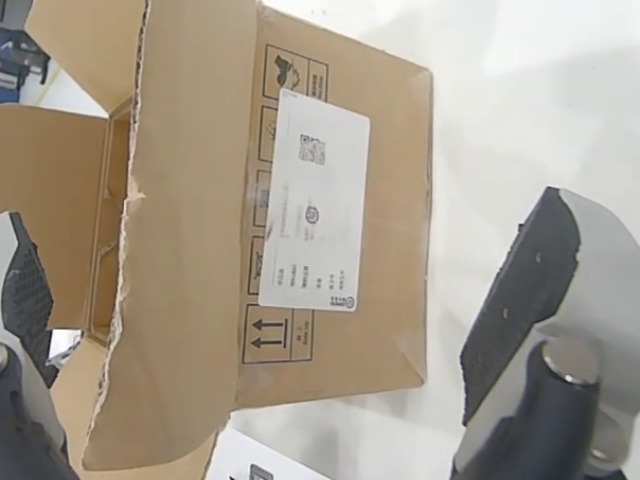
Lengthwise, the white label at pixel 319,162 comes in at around 4.9 inches.
